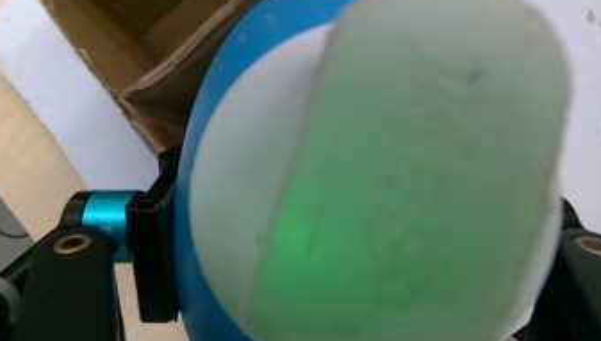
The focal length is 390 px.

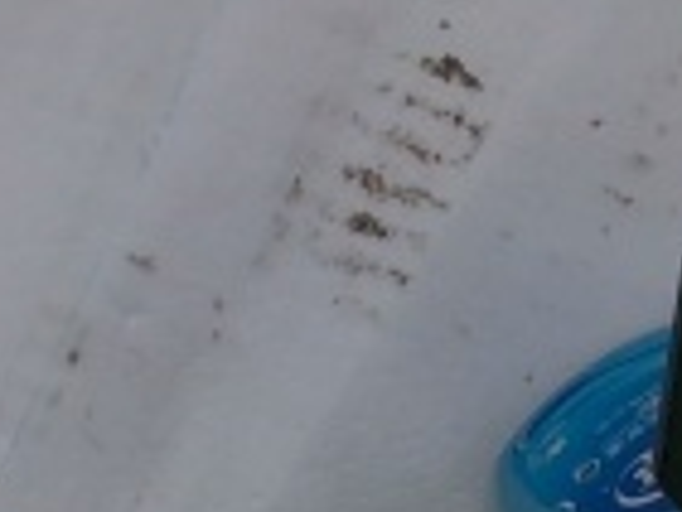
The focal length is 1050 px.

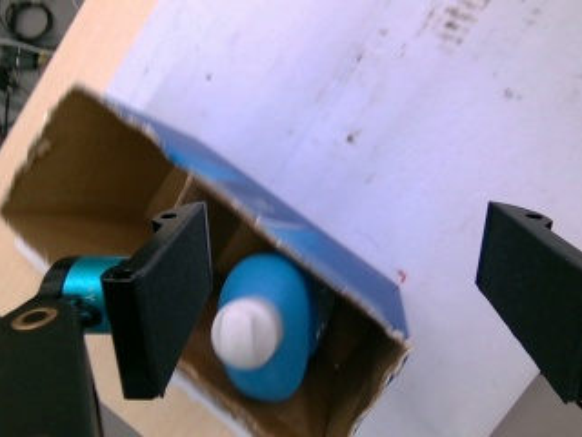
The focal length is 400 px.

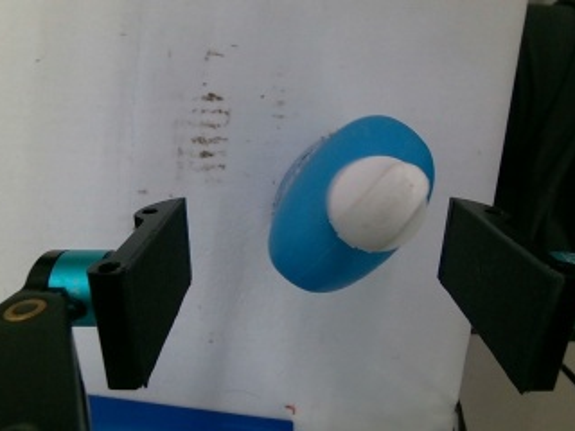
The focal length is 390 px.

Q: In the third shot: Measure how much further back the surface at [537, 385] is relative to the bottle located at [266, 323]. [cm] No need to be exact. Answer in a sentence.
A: The camera's distance to the surface at [537, 385] is greater than its distance to the bottle located at [266, 323] by 16 cm.
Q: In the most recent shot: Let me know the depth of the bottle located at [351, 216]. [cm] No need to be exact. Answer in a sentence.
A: The distance from the camera to the bottle located at [351, 216] comes out to 13 cm.
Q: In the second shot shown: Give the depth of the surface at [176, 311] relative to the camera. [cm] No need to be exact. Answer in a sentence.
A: Measured from the camera, the surface at [176, 311] is 28 cm away.
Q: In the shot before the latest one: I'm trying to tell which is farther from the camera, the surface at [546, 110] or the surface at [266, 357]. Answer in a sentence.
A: Of the surface at [546, 110] and the surface at [266, 357], the camera is farther from the surface at [546, 110].
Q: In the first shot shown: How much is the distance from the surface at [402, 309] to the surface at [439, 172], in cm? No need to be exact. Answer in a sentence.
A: The distance from the surface at [402, 309] to the surface at [439, 172] is 2 cm.
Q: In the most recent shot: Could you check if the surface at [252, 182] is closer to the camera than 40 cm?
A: yes
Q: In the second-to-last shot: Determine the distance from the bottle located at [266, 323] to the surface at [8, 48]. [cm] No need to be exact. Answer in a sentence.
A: The Euclidean distance from the bottle located at [266, 323] to the surface at [8, 48] measures 147 cm.
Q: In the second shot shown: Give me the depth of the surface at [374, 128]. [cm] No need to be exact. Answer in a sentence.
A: The picture puts the surface at [374, 128] at a depth of 28 cm.
